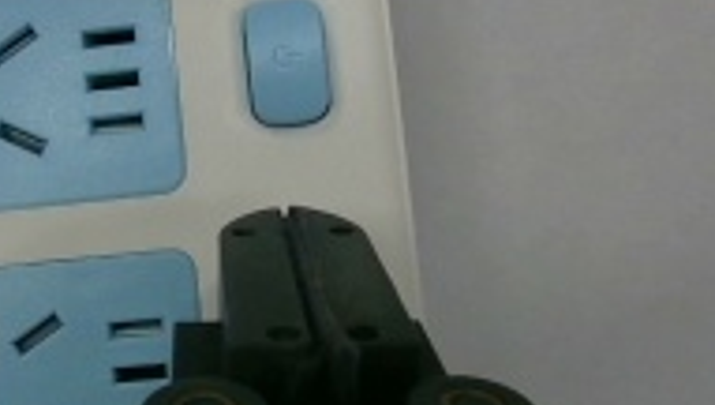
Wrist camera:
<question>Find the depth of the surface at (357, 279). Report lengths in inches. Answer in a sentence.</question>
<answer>The distance from the camera to the surface at (357, 279) is 3.4 in.</answer>
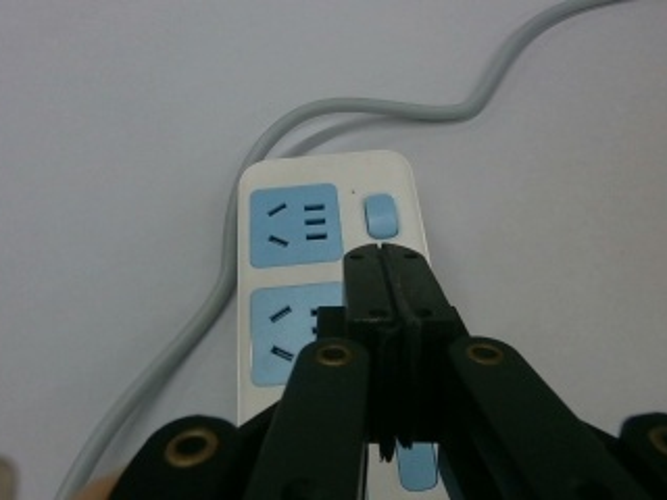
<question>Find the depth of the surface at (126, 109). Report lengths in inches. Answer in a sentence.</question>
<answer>The distance from the camera to the surface at (126, 109) is 9.6 in.</answer>
